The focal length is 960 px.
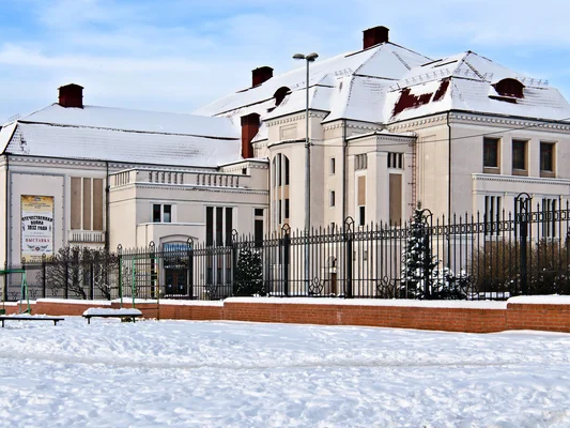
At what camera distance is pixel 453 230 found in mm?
18805

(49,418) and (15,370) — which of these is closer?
(49,418)

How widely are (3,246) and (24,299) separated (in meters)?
16.4

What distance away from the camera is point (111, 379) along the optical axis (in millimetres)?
12701

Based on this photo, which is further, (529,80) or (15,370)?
(529,80)

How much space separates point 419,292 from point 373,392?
10153mm

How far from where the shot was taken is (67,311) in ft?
106

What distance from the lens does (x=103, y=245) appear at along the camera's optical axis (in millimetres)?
58375

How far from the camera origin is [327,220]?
55376 mm

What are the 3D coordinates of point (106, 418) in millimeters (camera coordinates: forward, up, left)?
(9862, -2102, 1833)

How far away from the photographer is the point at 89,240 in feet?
190

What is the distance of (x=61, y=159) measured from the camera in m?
57.3

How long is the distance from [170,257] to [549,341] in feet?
46.8

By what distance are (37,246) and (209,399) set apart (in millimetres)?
48211

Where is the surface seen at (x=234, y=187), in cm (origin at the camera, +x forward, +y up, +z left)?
(5703, 155, 298)

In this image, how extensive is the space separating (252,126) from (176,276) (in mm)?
32859

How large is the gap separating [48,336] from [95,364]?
474 cm

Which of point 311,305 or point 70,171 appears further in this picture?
point 70,171

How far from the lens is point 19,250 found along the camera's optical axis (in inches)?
2220

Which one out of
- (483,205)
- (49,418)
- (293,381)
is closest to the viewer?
(49,418)

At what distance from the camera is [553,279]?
777 inches

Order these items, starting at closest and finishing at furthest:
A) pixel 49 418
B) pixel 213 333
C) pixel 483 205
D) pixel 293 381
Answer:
1. pixel 49 418
2. pixel 293 381
3. pixel 213 333
4. pixel 483 205

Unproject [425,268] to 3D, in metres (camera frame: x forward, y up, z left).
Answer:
(19.68, -1.10, -2.86)
